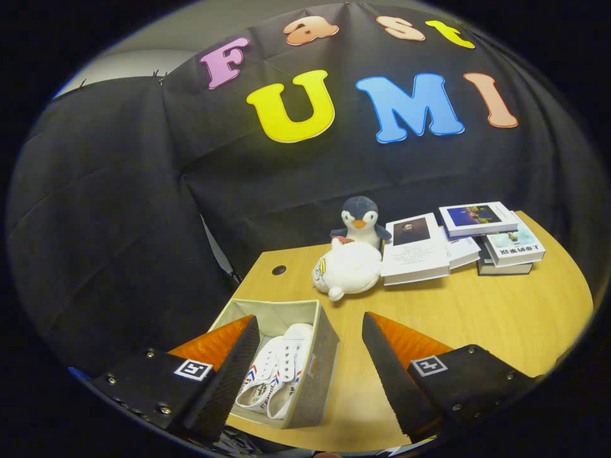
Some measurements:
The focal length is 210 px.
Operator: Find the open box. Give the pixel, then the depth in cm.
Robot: (322, 356), 28.6 cm
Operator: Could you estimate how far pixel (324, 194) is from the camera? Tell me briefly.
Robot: The camera sees pixel (324, 194) at a depth of 81.6 cm.
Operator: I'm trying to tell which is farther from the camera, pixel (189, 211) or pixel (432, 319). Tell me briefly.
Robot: As for pixel (189, 211) and pixel (432, 319), the farther away is pixel (189, 211).
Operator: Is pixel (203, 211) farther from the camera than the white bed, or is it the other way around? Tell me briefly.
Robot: I can't spot any white bed.
